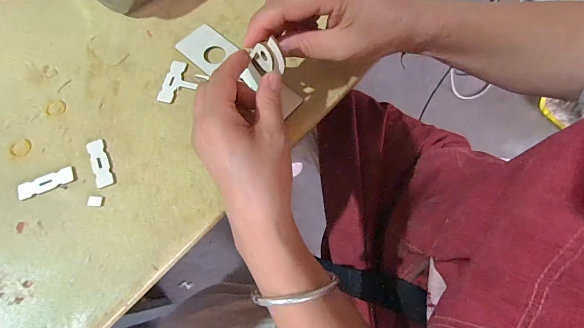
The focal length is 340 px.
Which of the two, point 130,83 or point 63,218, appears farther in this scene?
point 130,83

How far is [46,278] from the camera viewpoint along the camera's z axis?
0.29 meters

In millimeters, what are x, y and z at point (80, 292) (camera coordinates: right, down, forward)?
(-178, 108, 285)

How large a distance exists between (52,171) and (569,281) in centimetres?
40.7

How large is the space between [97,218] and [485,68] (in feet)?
1.27

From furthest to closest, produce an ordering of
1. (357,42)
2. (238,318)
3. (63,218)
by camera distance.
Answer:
(238,318), (63,218), (357,42)

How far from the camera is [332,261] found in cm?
48.2

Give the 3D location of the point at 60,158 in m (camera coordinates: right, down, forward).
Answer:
(-0.223, -0.005, 0.325)

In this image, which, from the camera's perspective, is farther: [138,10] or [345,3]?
[138,10]

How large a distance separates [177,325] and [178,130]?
1.043 feet

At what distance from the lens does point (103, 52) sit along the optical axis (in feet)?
1.19

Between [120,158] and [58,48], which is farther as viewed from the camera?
[58,48]

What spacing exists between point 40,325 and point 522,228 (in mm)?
374

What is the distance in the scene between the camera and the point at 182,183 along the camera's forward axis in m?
0.32

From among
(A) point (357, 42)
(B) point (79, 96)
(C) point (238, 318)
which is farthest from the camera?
(C) point (238, 318)

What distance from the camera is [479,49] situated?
30.2 cm

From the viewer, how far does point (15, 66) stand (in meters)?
0.36

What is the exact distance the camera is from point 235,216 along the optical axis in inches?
9.71

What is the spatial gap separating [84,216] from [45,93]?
0.14m

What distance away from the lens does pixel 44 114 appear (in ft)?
1.11

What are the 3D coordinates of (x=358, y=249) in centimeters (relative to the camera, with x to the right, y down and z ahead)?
(8.7, 11.3, 44.6)

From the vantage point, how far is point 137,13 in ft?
1.25

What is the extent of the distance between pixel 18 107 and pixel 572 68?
0.54 m
